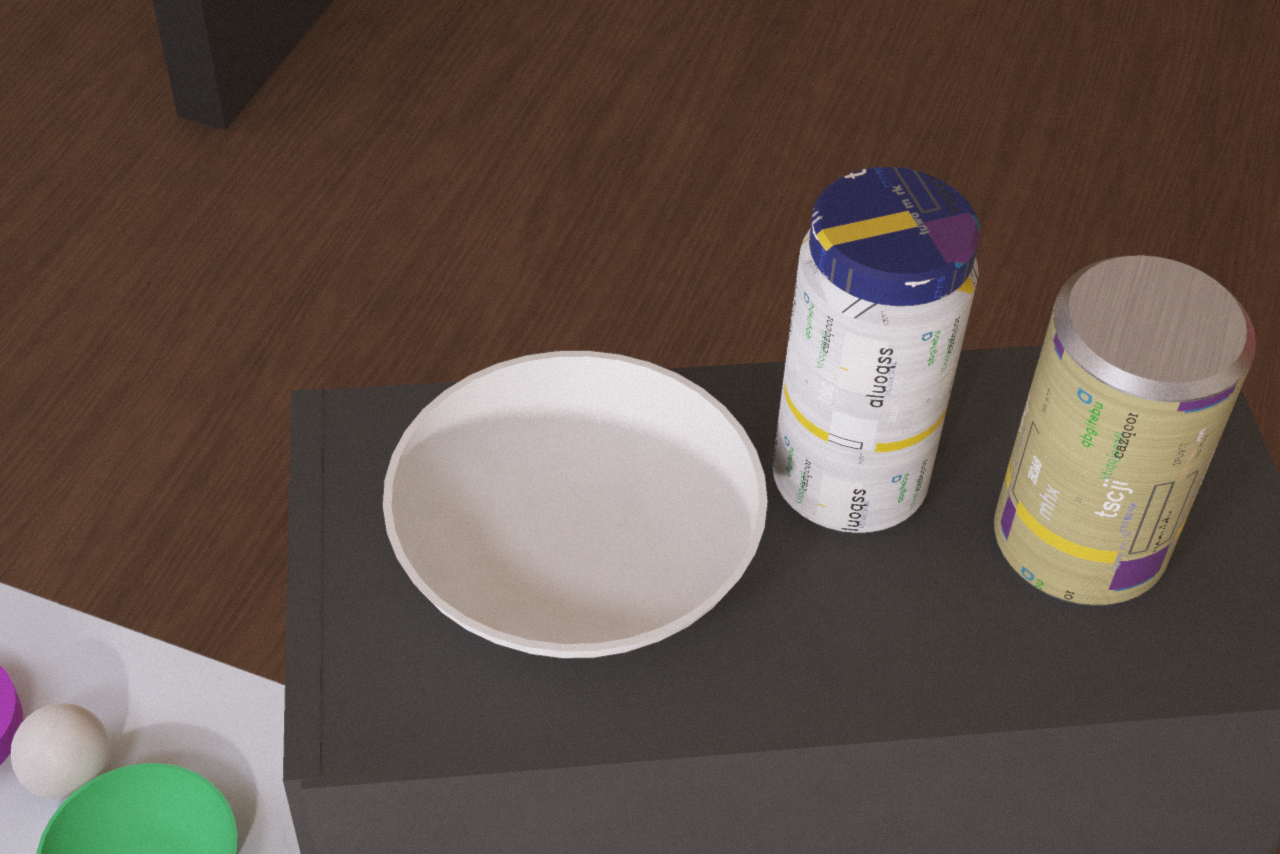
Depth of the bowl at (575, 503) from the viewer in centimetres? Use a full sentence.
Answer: The bowl at (575, 503) lies at roughly 68.9 cm from the camera.
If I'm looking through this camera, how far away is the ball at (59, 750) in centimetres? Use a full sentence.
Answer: From the look of it, the ball at (59, 750) is 123.9 cm from the camera.
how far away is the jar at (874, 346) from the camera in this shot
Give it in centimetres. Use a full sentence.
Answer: Measured from the camera, the jar at (874, 346) is 60.4 cm away.
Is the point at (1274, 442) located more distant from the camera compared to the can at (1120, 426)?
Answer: Yes
